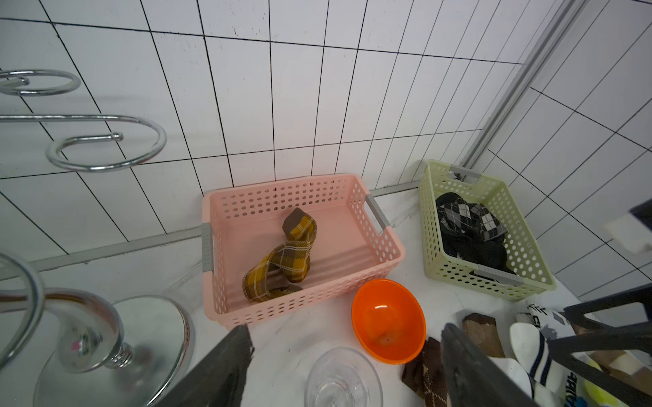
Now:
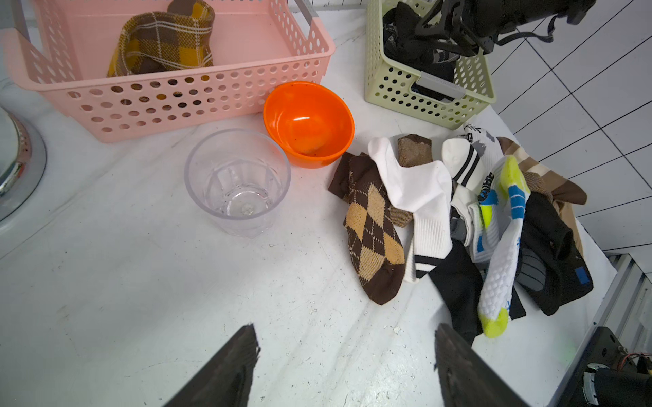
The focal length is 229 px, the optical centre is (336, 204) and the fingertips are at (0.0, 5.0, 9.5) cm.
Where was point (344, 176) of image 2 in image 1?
[417, 367]
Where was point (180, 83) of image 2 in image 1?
[296, 300]
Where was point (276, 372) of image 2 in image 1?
out of view
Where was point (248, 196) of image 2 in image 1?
[332, 388]
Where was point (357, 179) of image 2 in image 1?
[433, 379]
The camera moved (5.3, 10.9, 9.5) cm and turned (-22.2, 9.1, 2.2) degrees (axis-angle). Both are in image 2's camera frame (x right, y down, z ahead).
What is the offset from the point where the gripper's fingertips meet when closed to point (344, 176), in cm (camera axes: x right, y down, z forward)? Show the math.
Same point in image 1: (417, 367)
Lens distortion: small, but non-square pixels can throw off triangulation
Depth ~ 31.1 cm
Right of the camera ~ 1.0 cm
Down from the camera ~ -3.6 cm
Offset = (right, down, depth) - fingertips = (1.0, -3.6, 31.1) - (0.0, 5.0, 9.5) = (1.0, -8.6, 21.6) cm
Between the fingers? no
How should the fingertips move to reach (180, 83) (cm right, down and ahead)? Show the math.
Same point in image 1: (296, 300)
Lens distortion: small, but non-square pixels can throw off triangulation
Depth ~ 23.1 cm
Right of the camera ~ -15.8 cm
Down from the camera ~ -11.4 cm
Offset = (right, down, depth) - fingertips = (-15.8, -11.4, 23.1) - (0.0, 5.0, 9.5) = (-15.8, -16.4, 13.6) cm
Between the fingers? no
